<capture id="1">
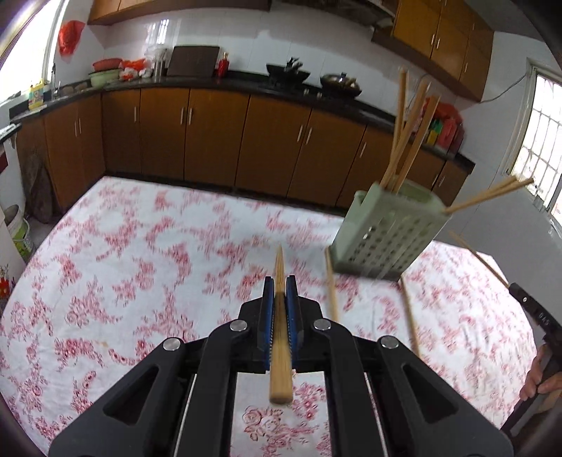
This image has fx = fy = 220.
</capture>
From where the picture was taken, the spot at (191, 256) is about 25.7 cm away.
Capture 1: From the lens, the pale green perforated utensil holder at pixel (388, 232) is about 24.5 cm away.
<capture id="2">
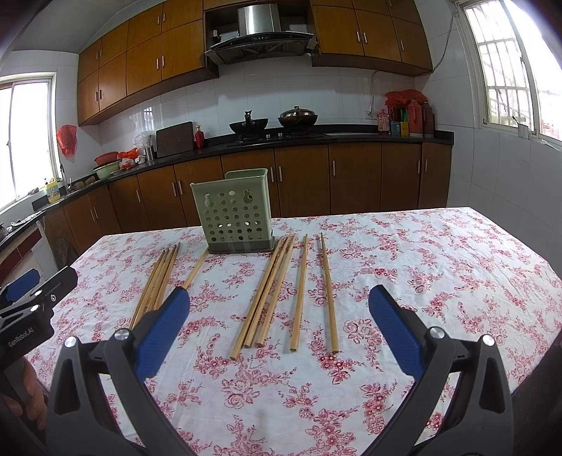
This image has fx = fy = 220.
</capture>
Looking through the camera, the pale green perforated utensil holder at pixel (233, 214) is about 36.4 cm away.
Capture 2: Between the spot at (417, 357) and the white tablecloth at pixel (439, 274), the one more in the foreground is the spot at (417, 357).
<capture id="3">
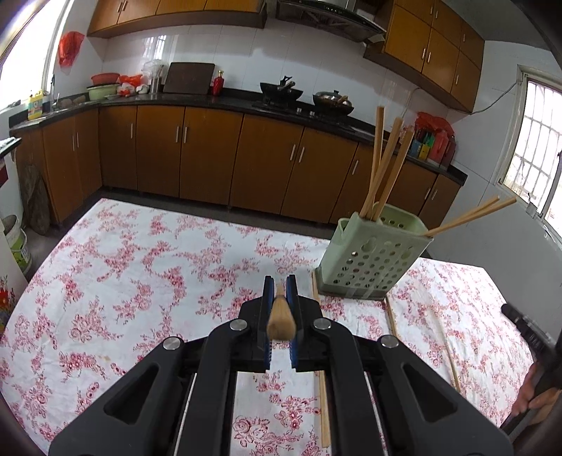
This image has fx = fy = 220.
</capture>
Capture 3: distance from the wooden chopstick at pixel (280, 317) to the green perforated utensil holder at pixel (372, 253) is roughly 22.2 cm
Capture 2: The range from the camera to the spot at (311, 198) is 154.1 cm.
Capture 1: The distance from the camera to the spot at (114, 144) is 116.8 cm.
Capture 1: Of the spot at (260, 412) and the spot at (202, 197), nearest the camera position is the spot at (260, 412).
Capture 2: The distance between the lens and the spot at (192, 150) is 181.5 cm.
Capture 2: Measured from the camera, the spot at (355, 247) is 38.0 cm away.
